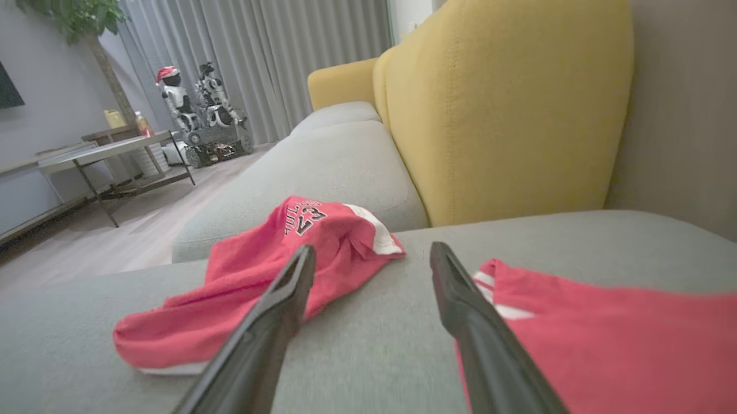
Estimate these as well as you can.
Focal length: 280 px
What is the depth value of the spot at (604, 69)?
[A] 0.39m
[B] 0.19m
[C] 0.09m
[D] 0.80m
A
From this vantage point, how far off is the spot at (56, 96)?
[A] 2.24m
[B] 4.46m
A
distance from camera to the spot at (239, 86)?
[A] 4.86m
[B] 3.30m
B
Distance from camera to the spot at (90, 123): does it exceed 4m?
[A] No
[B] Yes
A
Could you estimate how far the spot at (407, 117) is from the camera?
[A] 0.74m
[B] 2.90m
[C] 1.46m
A
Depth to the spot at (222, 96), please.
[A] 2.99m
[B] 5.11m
A
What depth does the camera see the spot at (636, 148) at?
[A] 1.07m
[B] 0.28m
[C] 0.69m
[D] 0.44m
D
